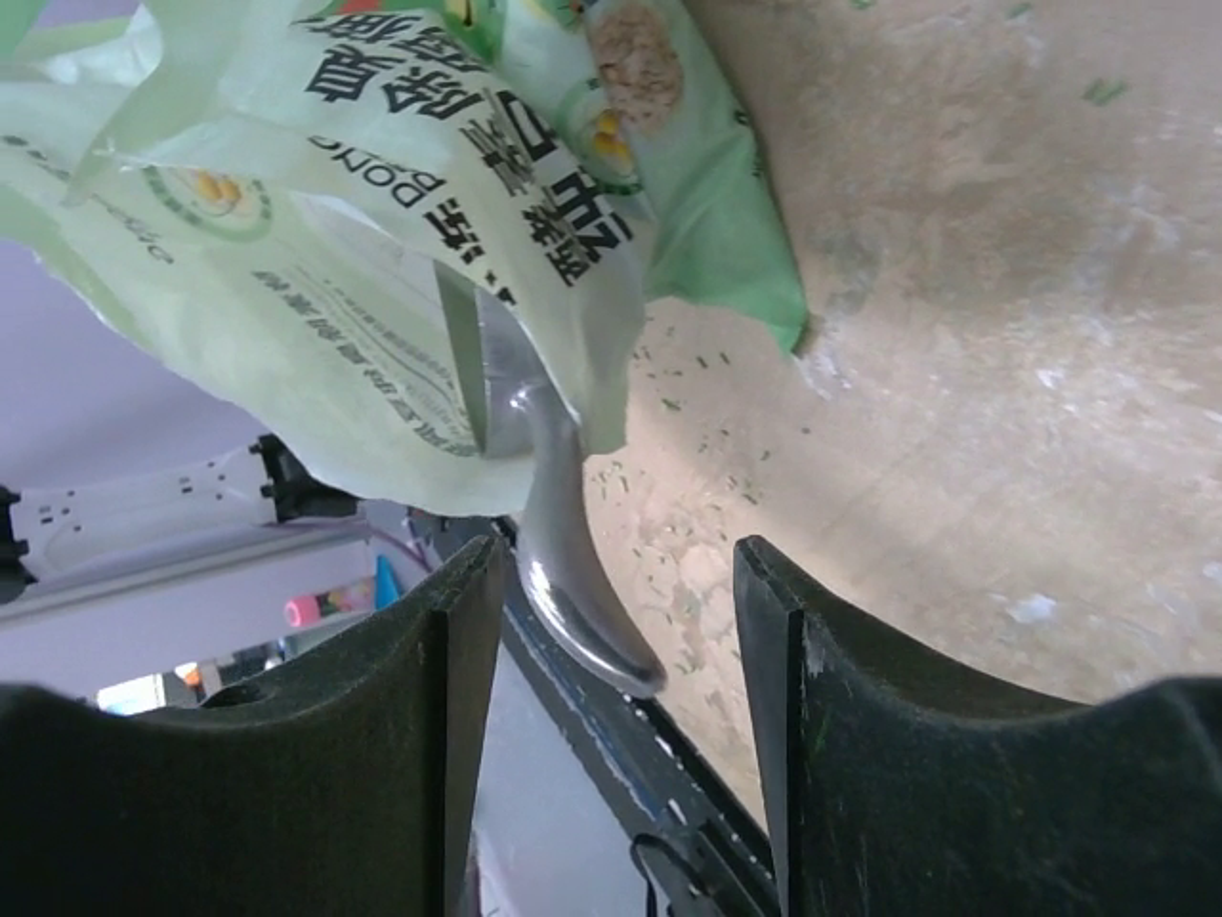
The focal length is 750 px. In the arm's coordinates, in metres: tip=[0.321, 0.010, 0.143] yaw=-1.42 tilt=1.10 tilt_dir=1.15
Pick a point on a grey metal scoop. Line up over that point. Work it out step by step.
Grey metal scoop: at (562, 574)
Spot straight below the gripper: (1021, 430)
Offset right in the image ≈ -0.016 m
Offset up in the image ≈ -0.013 m
Image right, in the arm's axes = (cos(yaw), sin(yaw)) = (cos(-1.42), sin(-1.42)) = (0.150, -0.989)
Image up, in the arm's axes = (-sin(yaw), cos(yaw)) = (0.989, 0.150)
Move = offset right * image right + offset up * image up = -0.016 * (0.150, -0.989) + (-0.013) * (0.989, 0.150) = (-0.015, 0.014) m
New position = tip + move = (0.321, 0.010) + (-0.015, 0.014) = (0.306, 0.024) m
Distance to move = sqrt((-0.015)^2 + 0.014^2) = 0.021 m
Already lined up (within 0.02 m)? 0.021 >= 0.02, so no
